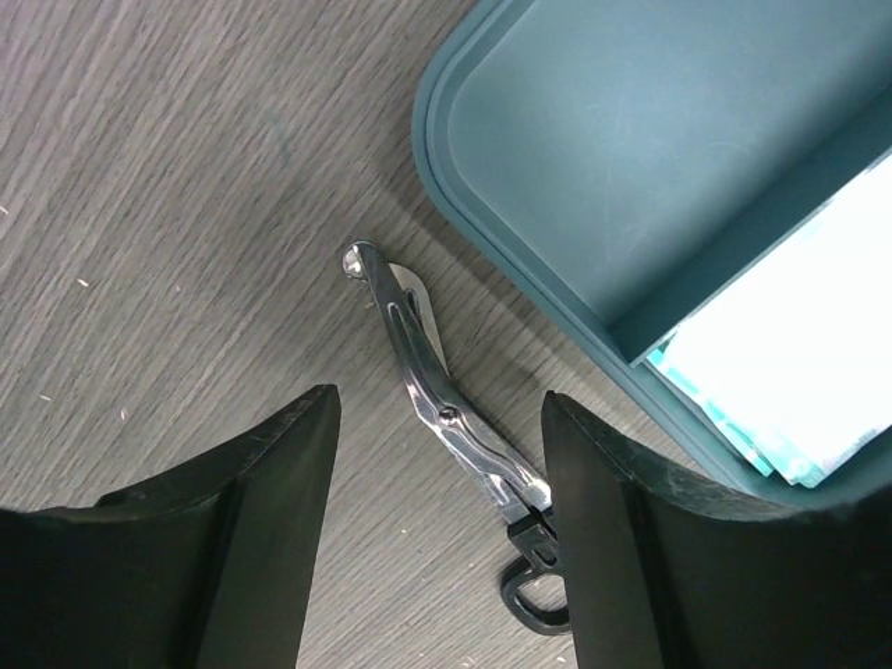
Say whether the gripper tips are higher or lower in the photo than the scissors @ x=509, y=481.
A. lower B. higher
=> B
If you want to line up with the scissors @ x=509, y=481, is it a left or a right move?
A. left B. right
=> B
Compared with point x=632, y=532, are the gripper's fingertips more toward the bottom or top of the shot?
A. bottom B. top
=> B
